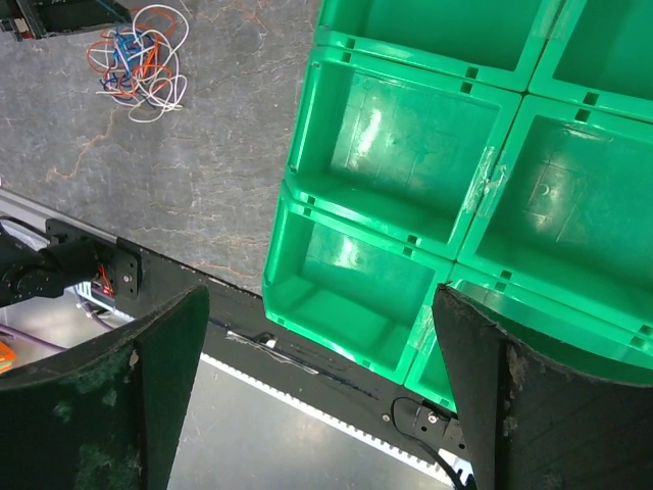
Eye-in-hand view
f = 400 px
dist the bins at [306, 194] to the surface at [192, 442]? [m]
Best guess: 0.482 m.
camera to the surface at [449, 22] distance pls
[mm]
The surface at [449, 22] sits about 322 mm away.
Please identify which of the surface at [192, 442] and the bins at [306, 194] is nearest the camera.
The bins at [306, 194], I think.
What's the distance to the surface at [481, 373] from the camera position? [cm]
The depth is 10.6 cm.
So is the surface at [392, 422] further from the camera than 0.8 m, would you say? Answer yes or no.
no
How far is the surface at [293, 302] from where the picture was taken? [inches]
Approximately 15.6 in.
